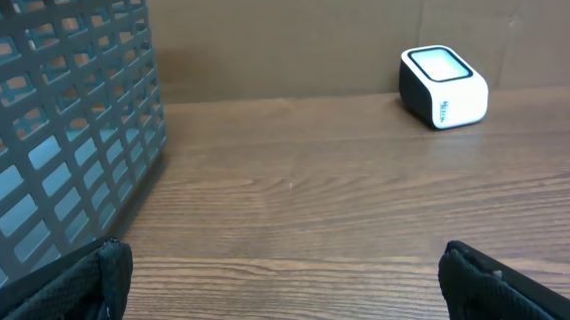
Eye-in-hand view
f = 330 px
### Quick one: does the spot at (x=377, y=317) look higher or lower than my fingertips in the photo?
lower

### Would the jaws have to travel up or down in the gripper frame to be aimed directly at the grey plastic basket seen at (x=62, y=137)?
down

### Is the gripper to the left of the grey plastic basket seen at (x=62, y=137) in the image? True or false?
false

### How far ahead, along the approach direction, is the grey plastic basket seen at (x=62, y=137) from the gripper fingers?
0.140 metres

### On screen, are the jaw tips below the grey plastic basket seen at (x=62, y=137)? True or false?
true

